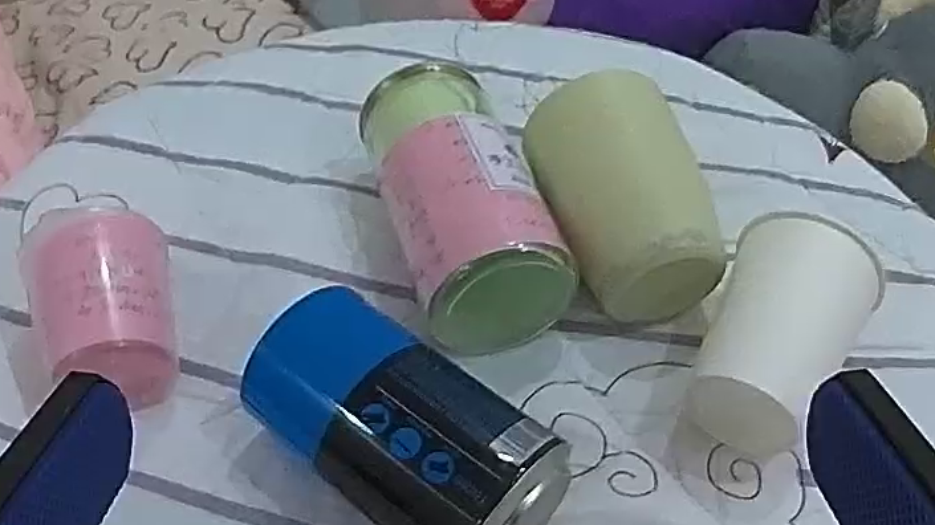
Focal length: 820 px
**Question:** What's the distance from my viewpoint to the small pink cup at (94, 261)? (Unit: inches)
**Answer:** 11.9 in.

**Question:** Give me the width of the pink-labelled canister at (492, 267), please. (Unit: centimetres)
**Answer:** 6.2 cm.

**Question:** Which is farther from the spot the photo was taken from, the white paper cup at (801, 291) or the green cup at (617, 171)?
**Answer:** The green cup.

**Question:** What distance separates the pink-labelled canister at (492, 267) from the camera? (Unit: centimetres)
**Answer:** 31.8 cm.

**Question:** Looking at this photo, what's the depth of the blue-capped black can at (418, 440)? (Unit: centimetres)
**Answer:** 25.0 cm.

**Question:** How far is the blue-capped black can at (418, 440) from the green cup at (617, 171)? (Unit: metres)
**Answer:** 0.159 m.

